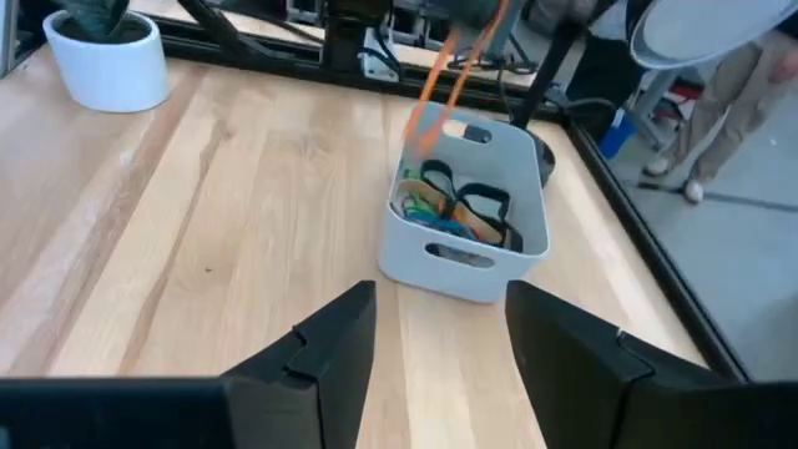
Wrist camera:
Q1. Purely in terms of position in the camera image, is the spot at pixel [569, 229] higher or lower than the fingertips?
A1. higher

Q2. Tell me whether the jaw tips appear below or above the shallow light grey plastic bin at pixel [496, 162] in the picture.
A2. below

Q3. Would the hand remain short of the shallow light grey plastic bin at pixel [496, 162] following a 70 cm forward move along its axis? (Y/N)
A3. N

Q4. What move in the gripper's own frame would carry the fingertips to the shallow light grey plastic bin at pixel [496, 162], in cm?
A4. 10.0 to the right, then 3.9 down, then 37.0 forward

